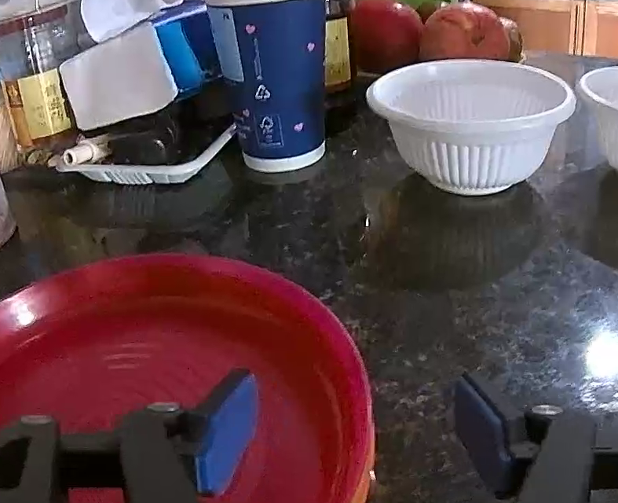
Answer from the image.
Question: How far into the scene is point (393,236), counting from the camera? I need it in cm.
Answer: The camera is 32.3 cm from point (393,236).

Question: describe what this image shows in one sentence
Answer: A gripper's two fingers reach over a dark shiny counter with a red plate in front and white ribbed bowls, a blue paper cup, fruit and assorted clutter behind it.

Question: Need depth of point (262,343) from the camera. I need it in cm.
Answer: 23.5 cm, roughly.

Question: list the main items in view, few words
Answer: red plate, white bowls, blue paper cup, bottles, red fruit, gripper fingers

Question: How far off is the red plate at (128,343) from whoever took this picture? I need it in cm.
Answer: It's roughly 24.9 cm from the lens.

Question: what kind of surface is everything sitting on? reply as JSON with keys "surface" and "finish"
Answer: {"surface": "dark speckled stone-look countertop", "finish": "glossy"}

